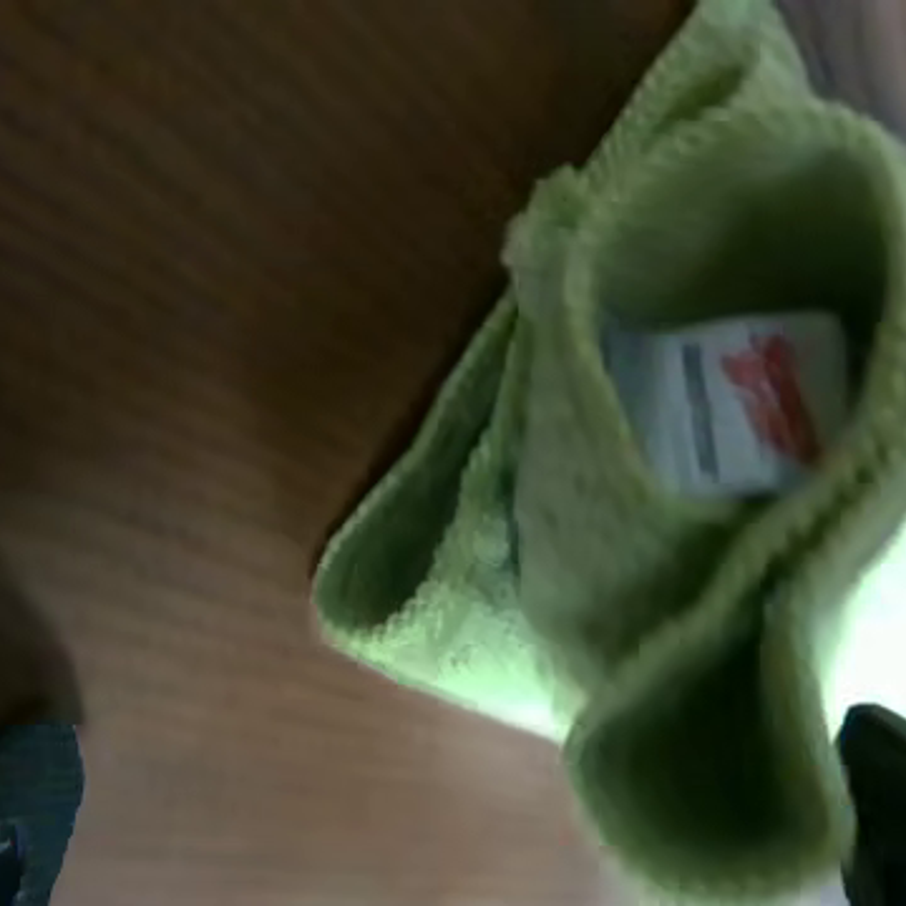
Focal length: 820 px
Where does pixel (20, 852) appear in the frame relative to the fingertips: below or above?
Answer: below
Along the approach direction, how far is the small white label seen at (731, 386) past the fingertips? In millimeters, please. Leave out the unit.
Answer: 15
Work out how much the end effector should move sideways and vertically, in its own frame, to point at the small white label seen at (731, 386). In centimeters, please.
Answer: right by 3.3, up by 3.9
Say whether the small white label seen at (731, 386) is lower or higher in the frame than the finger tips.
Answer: higher
